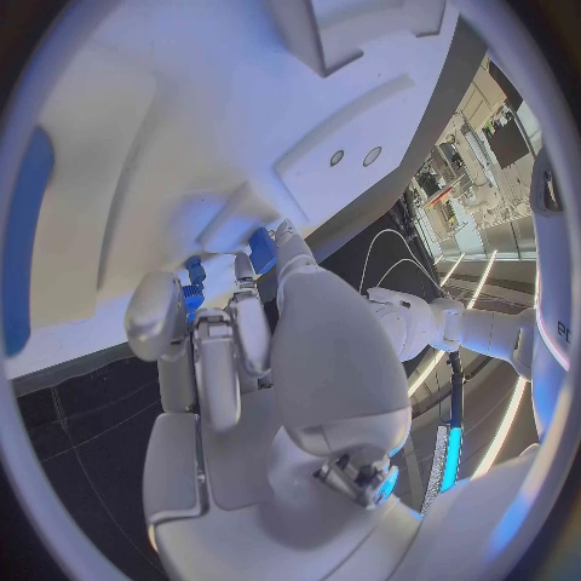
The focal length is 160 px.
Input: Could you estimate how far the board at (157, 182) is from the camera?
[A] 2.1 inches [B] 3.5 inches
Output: A
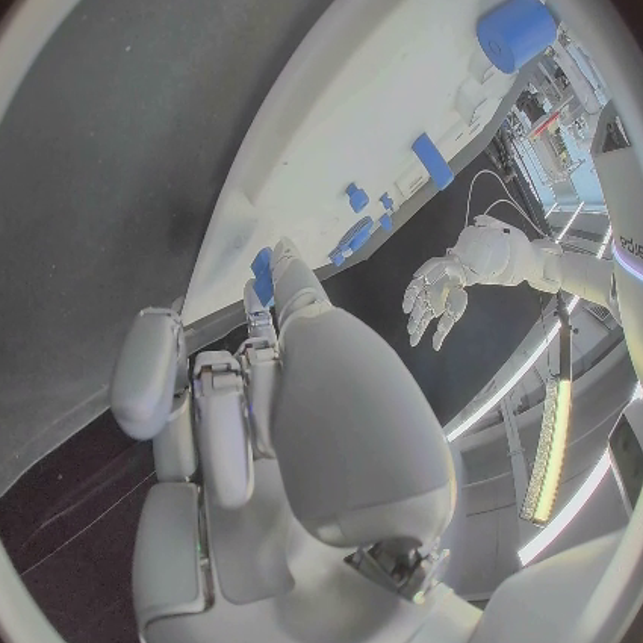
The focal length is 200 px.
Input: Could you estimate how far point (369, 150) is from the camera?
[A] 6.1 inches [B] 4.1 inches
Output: B
